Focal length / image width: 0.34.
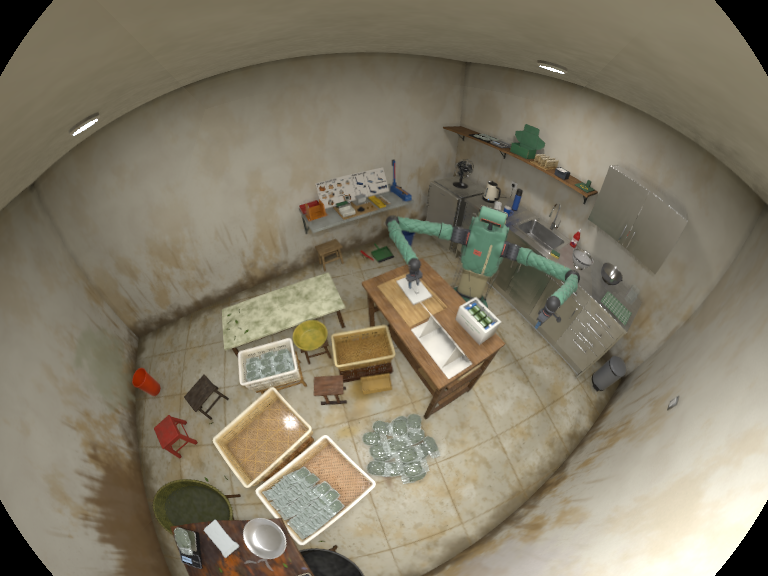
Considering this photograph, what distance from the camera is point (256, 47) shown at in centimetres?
81.6

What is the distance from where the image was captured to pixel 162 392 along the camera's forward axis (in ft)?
6.69

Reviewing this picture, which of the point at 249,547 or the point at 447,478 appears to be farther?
the point at 447,478

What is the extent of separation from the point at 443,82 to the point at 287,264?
304.6 centimetres

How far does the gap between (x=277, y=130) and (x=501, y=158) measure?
2.55 m

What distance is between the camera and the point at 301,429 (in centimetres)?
172.5

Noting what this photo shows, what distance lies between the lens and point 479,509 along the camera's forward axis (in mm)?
1473

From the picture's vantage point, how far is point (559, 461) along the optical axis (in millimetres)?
1645

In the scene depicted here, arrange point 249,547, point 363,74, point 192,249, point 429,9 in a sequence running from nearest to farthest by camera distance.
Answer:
1. point 429,9
2. point 249,547
3. point 363,74
4. point 192,249

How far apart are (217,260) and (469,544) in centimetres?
370.5

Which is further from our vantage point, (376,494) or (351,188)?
(351,188)

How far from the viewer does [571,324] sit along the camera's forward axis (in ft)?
6.92

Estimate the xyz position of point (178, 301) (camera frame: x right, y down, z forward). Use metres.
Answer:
(-2.566, 0.169, 2.604)

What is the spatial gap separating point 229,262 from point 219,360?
113.3 cm

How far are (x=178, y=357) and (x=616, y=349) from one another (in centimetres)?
504.6

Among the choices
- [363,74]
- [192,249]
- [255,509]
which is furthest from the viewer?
[192,249]

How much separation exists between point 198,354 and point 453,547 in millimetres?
3120

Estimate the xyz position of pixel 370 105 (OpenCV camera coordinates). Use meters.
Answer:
(-0.145, -1.956, 2.364)

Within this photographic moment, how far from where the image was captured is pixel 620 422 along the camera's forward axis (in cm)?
129.9

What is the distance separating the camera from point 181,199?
1.97m

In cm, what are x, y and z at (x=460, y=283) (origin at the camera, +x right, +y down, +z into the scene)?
(78.7, -4.6, 264.3)

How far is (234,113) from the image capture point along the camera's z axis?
1.76 m
